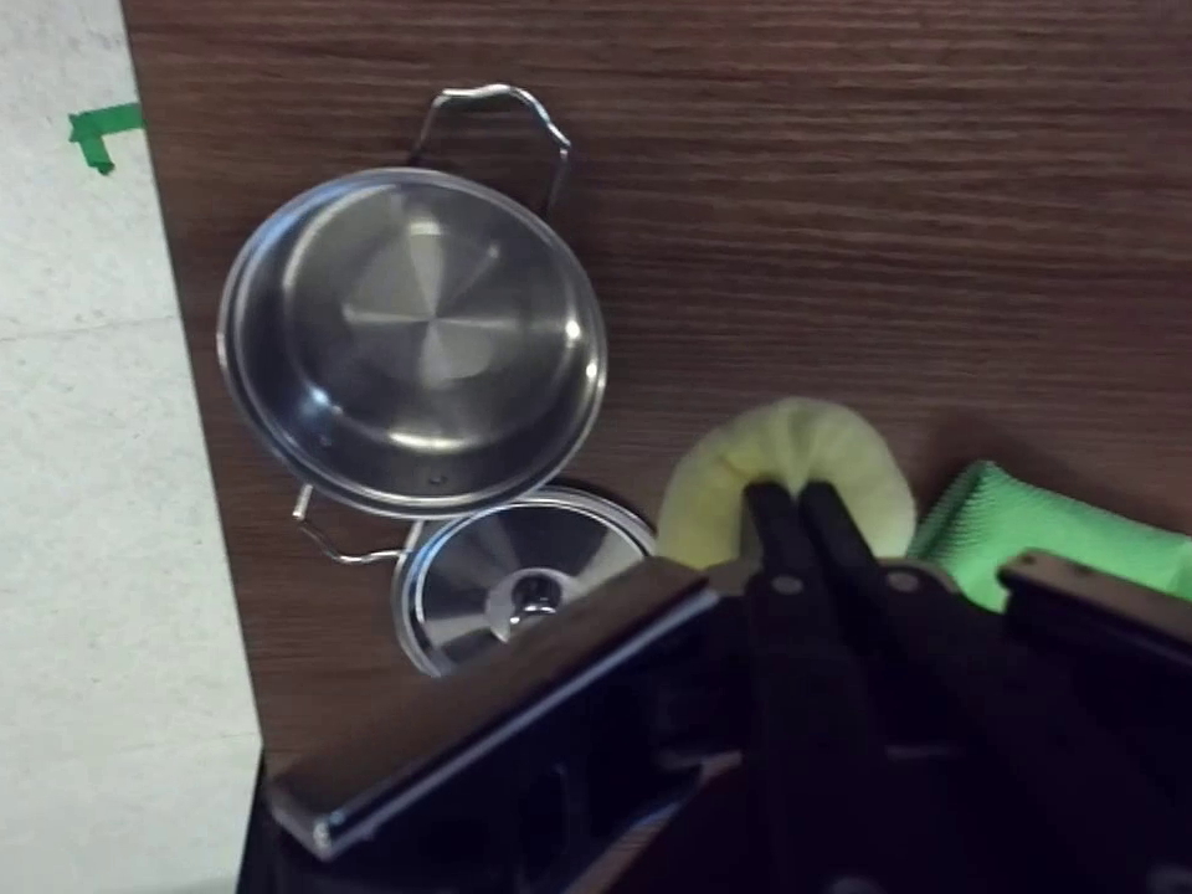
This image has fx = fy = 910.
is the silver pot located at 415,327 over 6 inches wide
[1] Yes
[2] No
[2]
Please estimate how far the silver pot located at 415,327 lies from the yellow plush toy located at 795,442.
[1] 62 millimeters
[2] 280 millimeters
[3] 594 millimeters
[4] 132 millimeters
[4]
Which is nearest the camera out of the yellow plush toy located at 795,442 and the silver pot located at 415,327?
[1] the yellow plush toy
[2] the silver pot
[1]
